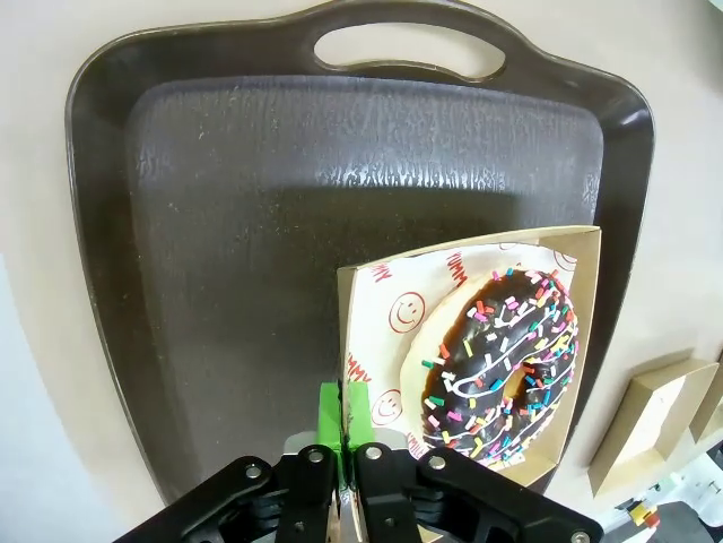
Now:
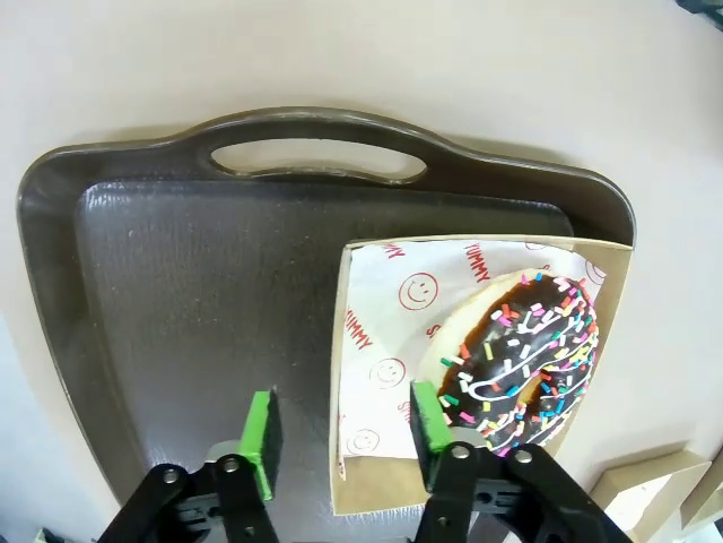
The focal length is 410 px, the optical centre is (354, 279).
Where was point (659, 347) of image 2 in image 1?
[669, 248]
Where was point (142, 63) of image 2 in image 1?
out of view
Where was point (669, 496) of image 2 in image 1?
[684, 405]
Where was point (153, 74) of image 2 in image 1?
out of view
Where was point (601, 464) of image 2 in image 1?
[630, 370]
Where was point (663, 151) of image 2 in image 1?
[658, 75]
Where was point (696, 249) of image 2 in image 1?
[688, 159]
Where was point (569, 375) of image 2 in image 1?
moved
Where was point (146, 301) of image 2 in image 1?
[216, 212]
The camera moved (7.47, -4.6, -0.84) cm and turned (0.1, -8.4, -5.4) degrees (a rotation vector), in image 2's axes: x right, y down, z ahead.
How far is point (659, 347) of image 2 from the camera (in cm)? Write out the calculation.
In image 1: (669, 248)
Lens distortion: too large to triangulate
Depth ≈ 22.5 cm
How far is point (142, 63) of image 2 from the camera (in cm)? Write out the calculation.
In image 1: out of view, so can't triangulate
Depth ≈ 15.0 cm
